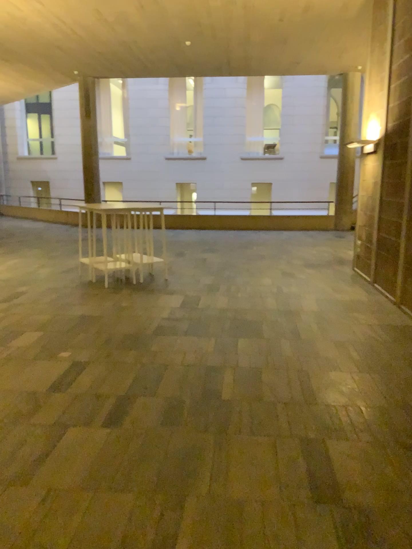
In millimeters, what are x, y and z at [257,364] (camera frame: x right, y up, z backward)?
(450, -826, -3943)

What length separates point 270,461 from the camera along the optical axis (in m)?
2.61

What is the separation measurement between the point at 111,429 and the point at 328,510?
1394mm

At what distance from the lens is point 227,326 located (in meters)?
4.97

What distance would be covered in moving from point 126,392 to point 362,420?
5.50 ft

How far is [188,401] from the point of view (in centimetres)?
329

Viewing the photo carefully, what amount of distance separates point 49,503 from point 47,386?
4.48ft

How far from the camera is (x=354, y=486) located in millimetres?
2387

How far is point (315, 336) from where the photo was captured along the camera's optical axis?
183 inches

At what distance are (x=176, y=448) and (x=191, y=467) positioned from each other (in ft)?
0.68

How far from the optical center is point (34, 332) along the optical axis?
15.3 feet

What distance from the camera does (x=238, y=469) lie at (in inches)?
99.4

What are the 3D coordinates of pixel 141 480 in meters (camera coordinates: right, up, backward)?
(-0.34, -1.12, -2.43)

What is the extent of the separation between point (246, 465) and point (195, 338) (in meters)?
2.08

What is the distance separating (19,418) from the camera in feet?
10.0

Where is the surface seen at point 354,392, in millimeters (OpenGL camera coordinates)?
(1120, -933, -3451)

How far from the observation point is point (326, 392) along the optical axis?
3.44m
